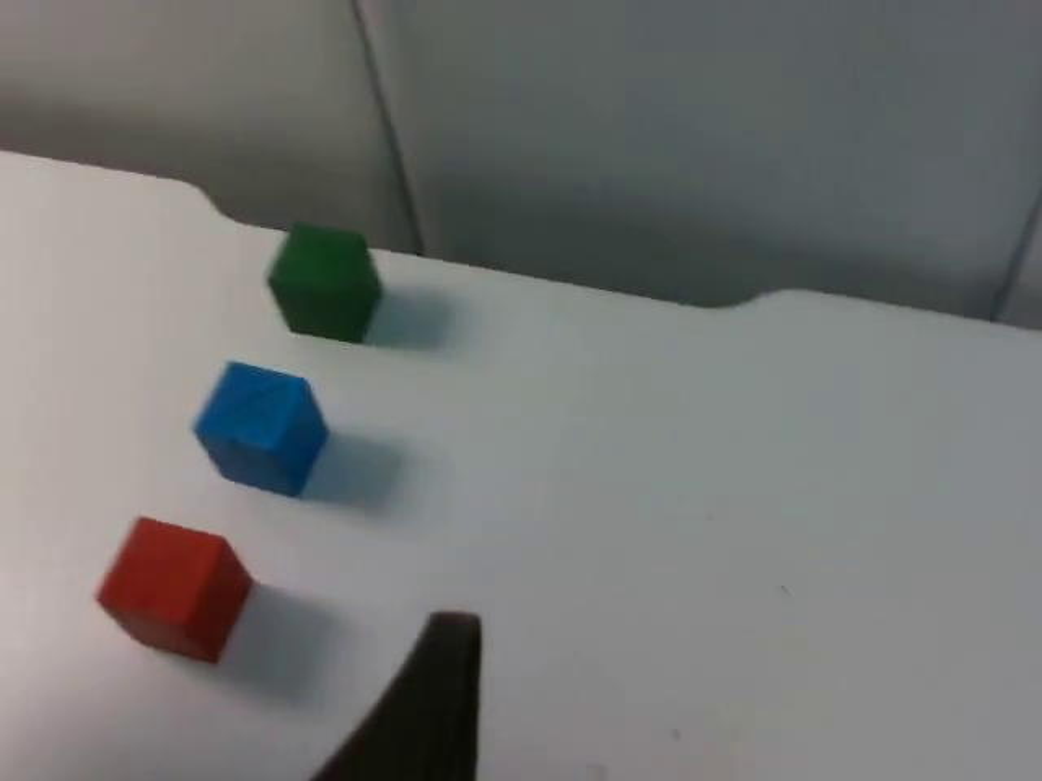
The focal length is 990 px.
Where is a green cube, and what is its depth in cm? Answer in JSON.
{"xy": [323, 280], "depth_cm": 60.5}
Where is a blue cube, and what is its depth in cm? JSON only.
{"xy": [262, 430], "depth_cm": 54.1}
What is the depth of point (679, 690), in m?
0.499
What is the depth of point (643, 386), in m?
0.609
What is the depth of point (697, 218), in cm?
66.6
